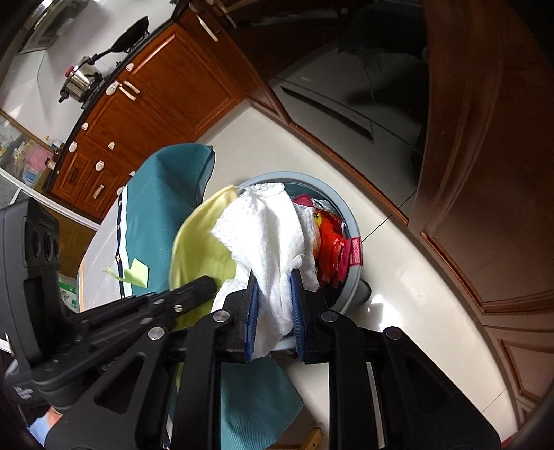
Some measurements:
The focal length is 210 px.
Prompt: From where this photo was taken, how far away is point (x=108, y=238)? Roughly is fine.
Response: The camera is 16 in from point (x=108, y=238).

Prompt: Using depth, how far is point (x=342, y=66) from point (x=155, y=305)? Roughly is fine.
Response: roughly 15 in

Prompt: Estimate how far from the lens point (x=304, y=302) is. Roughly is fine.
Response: It's roughly 3 in from the lens.

